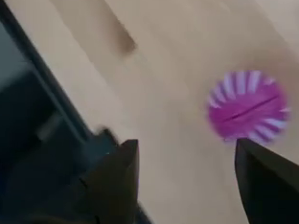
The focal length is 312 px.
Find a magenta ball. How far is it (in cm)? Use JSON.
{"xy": [248, 108], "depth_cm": 20.1}
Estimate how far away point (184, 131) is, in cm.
26.5
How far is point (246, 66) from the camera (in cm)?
23.5
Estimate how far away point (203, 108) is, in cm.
25.4
